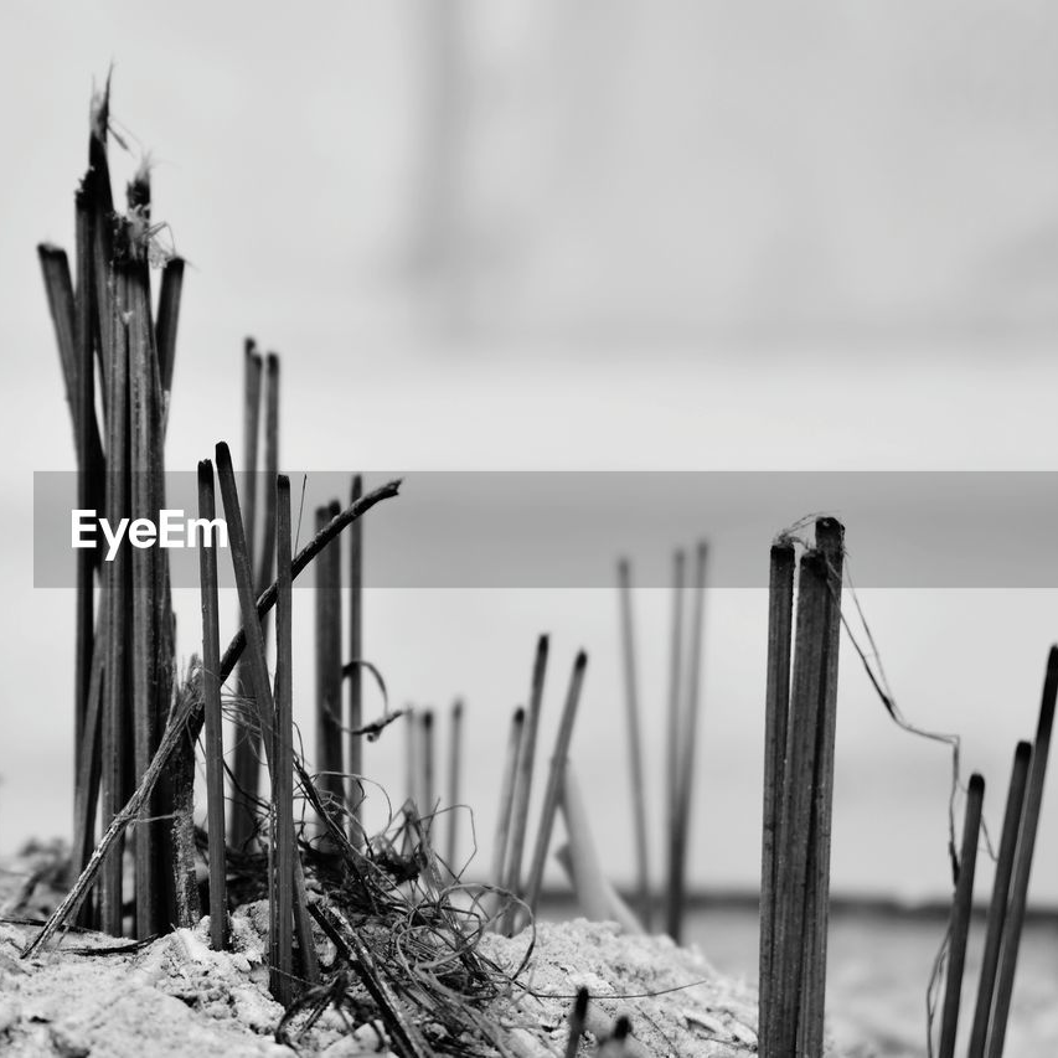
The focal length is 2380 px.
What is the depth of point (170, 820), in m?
0.310
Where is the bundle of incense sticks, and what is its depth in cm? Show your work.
Location: (123, 490)
Edges: (103, 96), (142, 934)
Apparent size = √((142 − 103)² + (934 − 96)²) = 839 px
True size ≈ 11.1 cm
Depth = focal length × true size / apparent size = 2380 × 11.1 / 839 = 31.5 cm
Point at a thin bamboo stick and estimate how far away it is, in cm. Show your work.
Location: (91, 499)
Edges: (84, 925), (91, 175)
Apparent size = √((91 − 84)² + (925 − 175)²) = 750 px
True size ≈ 10.2 cm
Depth = focal length × true size / apparent size = 2380 × 10.2 / 750 = 32.4 cm
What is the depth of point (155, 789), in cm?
30.9
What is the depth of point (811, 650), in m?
0.273
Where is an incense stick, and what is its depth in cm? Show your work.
Location: (811, 795)
Edges: (803, 1052), (821, 519)
Apparent size = √((821 − 803)² + (1052 − 519)²) = 533 px
True size ≈ 6.2 cm
Depth = focal length × true size / apparent size = 2380 × 6.2 / 533 = 27.7 cm
